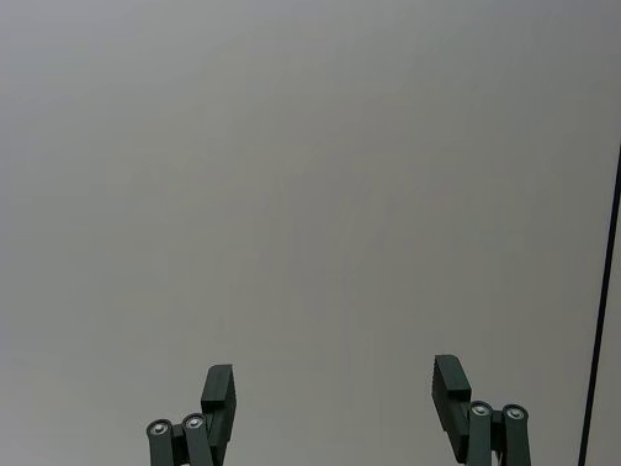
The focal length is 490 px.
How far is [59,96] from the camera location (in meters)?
0.418

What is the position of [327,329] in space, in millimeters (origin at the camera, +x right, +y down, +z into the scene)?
(13, 74, 370)

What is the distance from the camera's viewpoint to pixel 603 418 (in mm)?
321

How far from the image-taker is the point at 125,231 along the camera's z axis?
0.410 m

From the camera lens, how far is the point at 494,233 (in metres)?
0.336

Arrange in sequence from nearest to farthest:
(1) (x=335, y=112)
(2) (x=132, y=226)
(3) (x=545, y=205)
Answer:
(3) (x=545, y=205) → (1) (x=335, y=112) → (2) (x=132, y=226)

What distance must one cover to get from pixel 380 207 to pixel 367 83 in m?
0.092

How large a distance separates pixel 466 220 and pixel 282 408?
0.201 m

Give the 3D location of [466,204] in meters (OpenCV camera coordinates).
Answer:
(0.110, -0.020, 0.341)

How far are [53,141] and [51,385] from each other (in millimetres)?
214

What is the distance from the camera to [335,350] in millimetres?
369

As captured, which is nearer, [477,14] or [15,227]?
[477,14]

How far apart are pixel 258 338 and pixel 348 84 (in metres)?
0.207

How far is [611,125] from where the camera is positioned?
1.031ft

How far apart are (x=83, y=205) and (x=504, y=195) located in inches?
13.36

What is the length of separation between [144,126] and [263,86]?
4.17 inches

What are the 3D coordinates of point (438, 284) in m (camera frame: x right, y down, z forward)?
(0.092, 0.037, 0.348)

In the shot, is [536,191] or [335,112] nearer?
[536,191]

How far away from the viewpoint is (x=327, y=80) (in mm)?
364

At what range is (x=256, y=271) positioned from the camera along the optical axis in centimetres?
38.3

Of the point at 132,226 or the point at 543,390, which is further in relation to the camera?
the point at 132,226

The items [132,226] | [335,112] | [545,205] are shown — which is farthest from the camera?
[132,226]

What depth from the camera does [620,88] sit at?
1.025 ft
